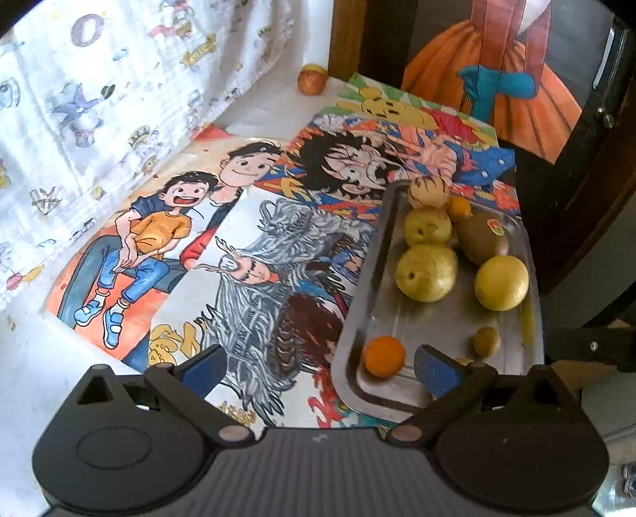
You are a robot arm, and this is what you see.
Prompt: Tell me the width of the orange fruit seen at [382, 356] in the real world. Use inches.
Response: 1.3 inches

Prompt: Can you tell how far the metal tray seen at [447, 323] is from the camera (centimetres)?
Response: 25.8 centimetres

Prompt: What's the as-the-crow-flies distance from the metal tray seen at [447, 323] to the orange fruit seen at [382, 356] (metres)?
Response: 0.085 metres

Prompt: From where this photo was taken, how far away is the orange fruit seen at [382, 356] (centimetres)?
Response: 21.6 centimetres

